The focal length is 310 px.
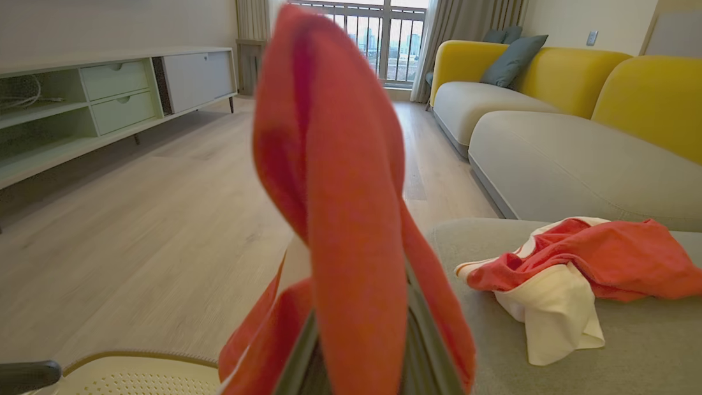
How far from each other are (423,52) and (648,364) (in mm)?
3955

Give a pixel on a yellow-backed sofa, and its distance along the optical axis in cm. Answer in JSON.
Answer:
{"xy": [694, 103], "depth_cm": 103.4}

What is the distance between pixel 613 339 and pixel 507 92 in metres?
2.131

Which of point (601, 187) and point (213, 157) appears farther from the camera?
point (213, 157)

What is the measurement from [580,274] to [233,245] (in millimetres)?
1003

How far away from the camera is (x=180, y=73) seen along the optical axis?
193.3 centimetres

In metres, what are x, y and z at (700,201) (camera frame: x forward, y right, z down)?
(0.652, 0.795, 0.010)

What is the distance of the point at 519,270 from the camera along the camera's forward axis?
31.3 centimetres

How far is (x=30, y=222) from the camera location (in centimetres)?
117.9

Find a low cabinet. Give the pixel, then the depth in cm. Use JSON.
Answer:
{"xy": [88, 103], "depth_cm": 136.8}

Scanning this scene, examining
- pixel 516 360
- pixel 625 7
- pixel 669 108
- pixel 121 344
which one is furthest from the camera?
pixel 625 7

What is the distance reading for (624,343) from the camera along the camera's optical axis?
0.936ft

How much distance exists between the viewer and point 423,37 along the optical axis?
12.052ft

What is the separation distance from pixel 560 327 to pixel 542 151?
0.887 metres

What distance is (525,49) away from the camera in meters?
2.267

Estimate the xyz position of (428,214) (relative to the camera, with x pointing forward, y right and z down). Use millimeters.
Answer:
(1306, 323, 73)

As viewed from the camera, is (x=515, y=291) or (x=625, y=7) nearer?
(x=515, y=291)

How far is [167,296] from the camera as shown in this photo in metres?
0.875

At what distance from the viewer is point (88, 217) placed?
3.997 ft
